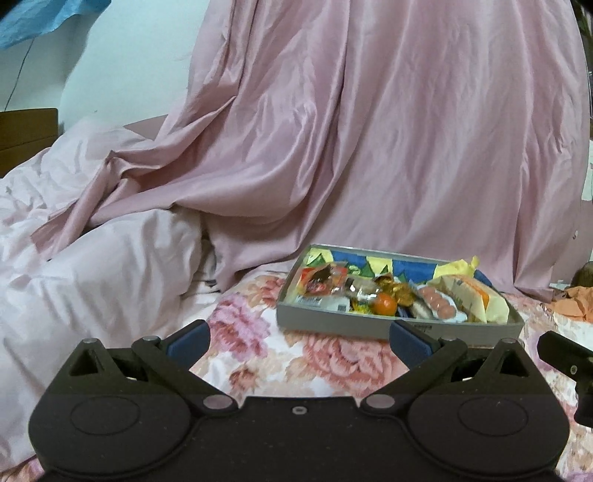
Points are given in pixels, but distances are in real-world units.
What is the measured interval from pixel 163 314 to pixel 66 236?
0.653 feet

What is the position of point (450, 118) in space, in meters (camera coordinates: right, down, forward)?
(0.328, -0.297, 0.482)

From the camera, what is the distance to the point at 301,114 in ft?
1.644

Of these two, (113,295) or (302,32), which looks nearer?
(113,295)

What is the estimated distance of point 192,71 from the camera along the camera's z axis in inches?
18.44

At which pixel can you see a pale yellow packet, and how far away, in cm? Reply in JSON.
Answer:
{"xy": [478, 299], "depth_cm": 31.1}

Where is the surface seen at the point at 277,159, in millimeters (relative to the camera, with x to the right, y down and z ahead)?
(-38, -164, 454)

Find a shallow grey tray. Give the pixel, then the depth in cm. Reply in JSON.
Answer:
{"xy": [334, 324], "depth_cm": 32.0}

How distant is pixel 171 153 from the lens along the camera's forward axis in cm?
44.8

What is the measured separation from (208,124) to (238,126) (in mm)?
62

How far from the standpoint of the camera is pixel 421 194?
1.848ft

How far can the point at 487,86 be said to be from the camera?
41.6cm

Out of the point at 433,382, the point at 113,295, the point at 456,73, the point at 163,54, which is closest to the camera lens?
the point at 433,382

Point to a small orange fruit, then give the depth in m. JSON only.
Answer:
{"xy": [384, 304], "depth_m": 0.349}

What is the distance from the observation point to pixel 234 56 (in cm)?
43.2

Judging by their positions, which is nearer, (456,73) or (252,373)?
(252,373)

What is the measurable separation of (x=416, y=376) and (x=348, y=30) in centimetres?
61.0

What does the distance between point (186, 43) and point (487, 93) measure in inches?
32.98

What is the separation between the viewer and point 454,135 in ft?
1.612

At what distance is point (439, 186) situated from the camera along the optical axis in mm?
541

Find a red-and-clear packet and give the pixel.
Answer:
[319, 279]
